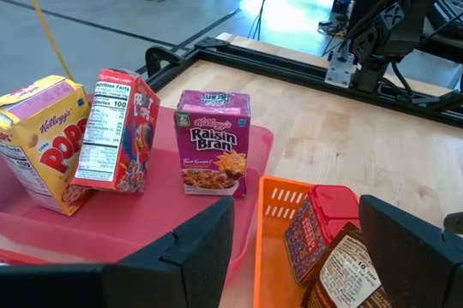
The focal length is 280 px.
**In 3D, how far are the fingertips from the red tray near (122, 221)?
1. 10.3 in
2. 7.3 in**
1. 10.3 in

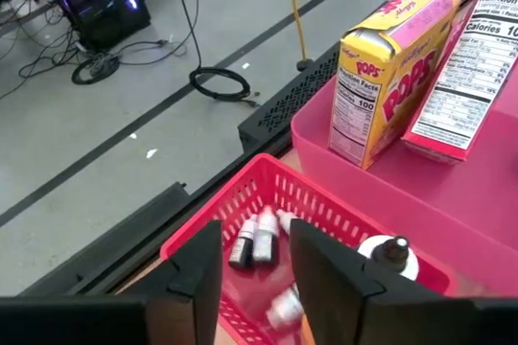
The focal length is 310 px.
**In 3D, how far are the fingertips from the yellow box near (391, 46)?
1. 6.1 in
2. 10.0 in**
1. 6.1 in

